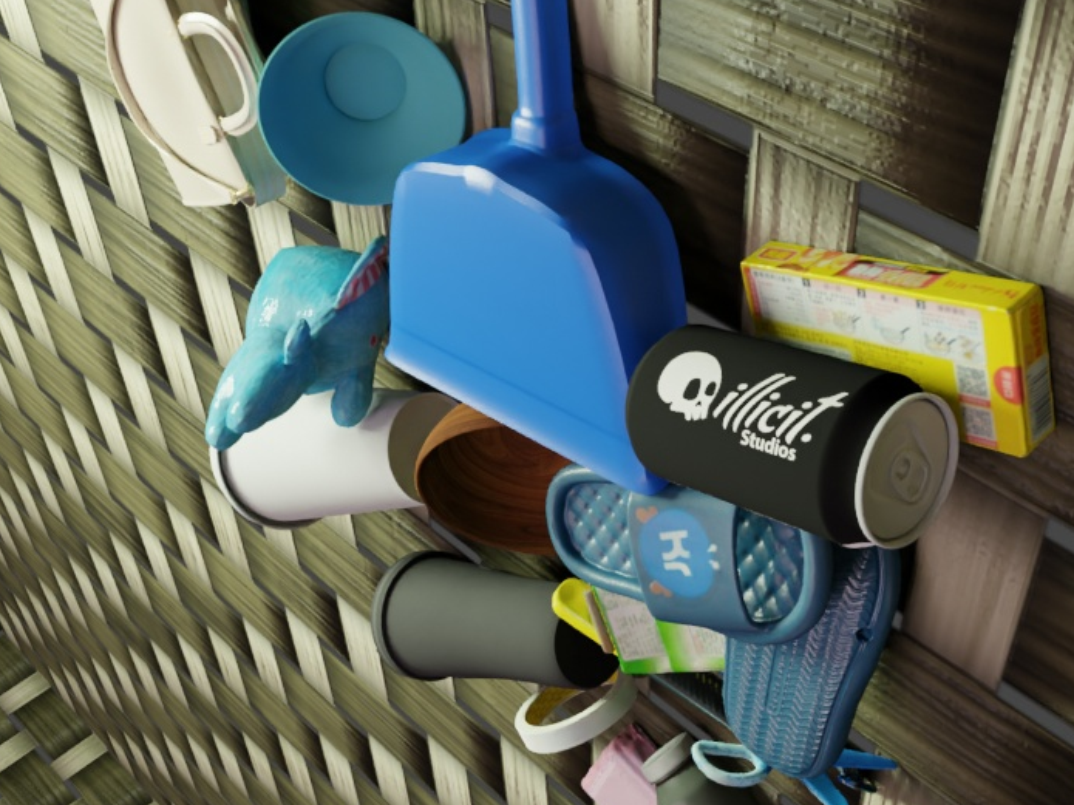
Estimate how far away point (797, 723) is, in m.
0.900
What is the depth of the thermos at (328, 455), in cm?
109.9
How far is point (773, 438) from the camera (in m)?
0.625
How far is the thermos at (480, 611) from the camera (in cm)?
108.3
